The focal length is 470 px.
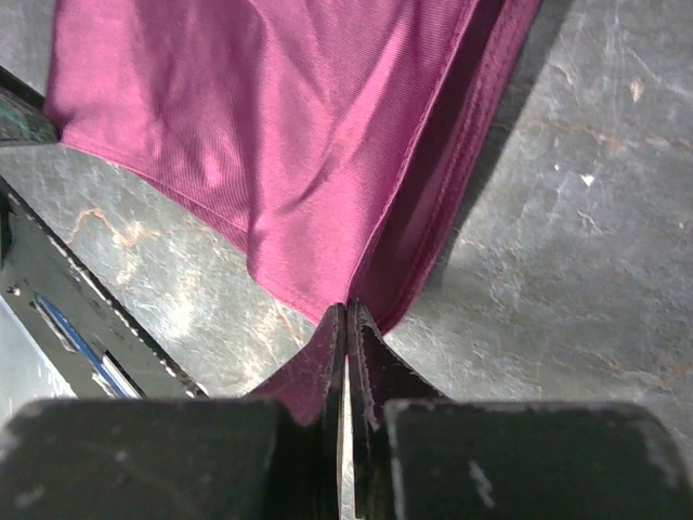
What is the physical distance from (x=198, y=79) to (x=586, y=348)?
189 mm

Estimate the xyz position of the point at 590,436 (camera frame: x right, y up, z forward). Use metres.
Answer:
(0.017, -0.012, 0.032)

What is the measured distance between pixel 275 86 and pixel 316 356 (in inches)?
4.90

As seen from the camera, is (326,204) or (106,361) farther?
(106,361)

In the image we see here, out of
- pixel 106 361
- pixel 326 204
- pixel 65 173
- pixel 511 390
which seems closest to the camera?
pixel 511 390

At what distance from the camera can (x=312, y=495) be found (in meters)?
0.056

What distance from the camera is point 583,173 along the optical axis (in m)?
0.127

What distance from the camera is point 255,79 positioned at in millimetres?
190

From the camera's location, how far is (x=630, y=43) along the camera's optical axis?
0.115 m

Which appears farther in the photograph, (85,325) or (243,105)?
(85,325)

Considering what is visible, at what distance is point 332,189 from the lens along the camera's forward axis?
17.6cm

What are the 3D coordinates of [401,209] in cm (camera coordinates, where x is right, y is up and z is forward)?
(1.9, 1.7, 15.9)

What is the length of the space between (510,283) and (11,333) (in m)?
0.487

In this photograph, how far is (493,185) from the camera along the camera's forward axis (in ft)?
0.470

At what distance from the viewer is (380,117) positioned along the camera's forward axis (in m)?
0.158

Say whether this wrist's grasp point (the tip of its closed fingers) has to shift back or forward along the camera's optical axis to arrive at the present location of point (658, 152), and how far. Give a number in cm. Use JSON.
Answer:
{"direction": "back", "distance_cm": 3.4}

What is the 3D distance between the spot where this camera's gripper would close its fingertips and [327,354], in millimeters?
50

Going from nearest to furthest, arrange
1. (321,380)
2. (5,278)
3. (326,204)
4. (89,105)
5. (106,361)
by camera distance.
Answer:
(321,380) → (326,204) → (89,105) → (106,361) → (5,278)

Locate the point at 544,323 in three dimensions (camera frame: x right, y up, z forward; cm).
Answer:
(6.1, -1.9, 14.2)

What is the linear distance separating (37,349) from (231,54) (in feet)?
1.169

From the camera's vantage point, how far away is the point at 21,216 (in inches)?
14.96

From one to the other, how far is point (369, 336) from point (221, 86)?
0.467ft

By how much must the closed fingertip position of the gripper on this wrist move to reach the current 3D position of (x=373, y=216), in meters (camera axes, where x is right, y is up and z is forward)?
(0.009, 0.033, 0.018)

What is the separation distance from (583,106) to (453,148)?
0.038 meters

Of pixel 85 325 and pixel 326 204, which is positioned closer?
pixel 326 204

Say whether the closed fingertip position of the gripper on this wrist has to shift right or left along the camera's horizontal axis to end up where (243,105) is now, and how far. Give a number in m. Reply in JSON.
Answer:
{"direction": "left", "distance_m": 0.044}

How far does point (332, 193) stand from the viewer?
0.577 ft
